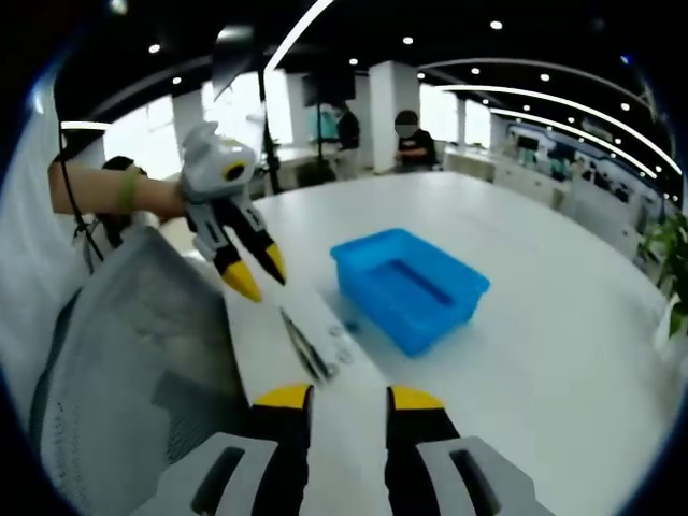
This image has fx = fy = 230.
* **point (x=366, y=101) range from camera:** 140 inches
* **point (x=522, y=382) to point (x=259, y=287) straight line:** 14 inches
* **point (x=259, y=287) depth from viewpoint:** 13 inches
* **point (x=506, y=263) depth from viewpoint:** 13 inches
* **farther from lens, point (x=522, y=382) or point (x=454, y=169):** point (x=454, y=169)
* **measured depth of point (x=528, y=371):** 7 inches
